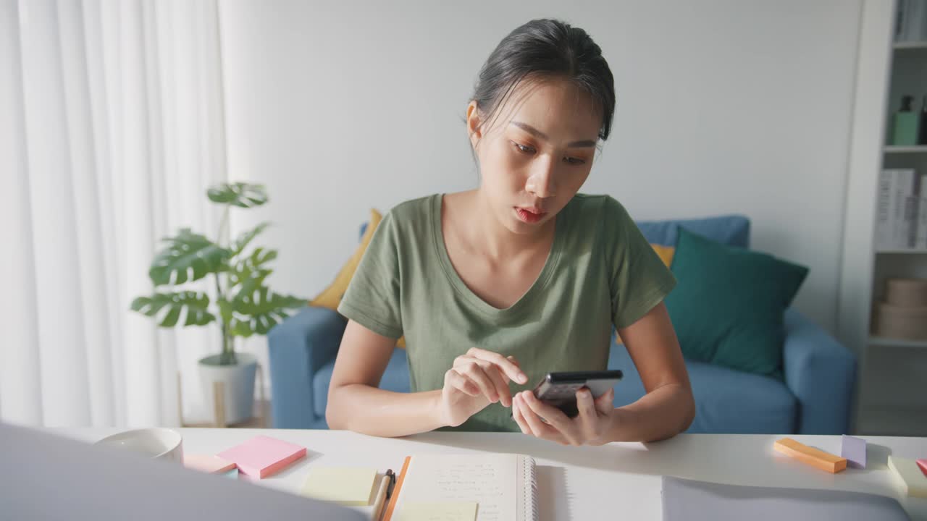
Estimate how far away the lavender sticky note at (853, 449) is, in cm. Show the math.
Edges: (854, 436), (854, 467)
Physical size ≈ 4.0 cm
Size in pixels = 467 − 436 = 31 px
Focal length ≈ 630 px
Depth = focal length × physical size / size in pixels = 630 × 4.0 / 31 = 81.3 cm
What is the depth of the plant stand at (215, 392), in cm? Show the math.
Edges: (178, 392), (263, 392)
Physical size ≈ 31.9 cm
Size in pixels = 263 − 178 = 85 px
Depth = focal length × physical size / size in pixels = 630 × 31.9 / 85 = 236.4 cm
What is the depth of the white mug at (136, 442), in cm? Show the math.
Edges: (96, 442), (183, 461)
Physical size ≈ 9.4 cm
Size in pixels = √((183 − 96)² + (461 − 442)²) = 89 px
Depth = focal length × physical size / size in pixels = 630 × 9.4 / 89 = 66.5 cm
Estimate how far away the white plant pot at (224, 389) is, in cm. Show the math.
Edges: (229, 353), (229, 425)
Physical size ≈ 27.8 cm
Size in pixels = 425 − 353 = 72 px
Depth = focal length × physical size / size in pixels = 630 × 27.8 / 72 = 243.2 cm
